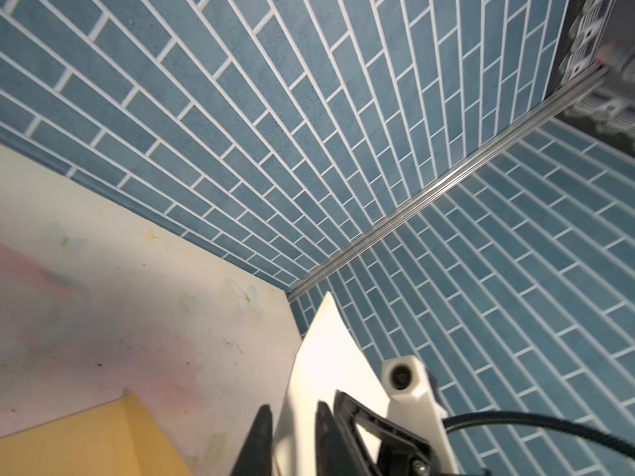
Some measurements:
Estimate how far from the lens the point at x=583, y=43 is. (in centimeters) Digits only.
67.2
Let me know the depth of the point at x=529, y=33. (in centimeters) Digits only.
59.4
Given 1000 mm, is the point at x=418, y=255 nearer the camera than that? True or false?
True
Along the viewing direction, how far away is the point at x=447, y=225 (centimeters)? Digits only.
76.1
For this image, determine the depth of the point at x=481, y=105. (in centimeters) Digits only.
67.5
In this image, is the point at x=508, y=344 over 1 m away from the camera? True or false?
False
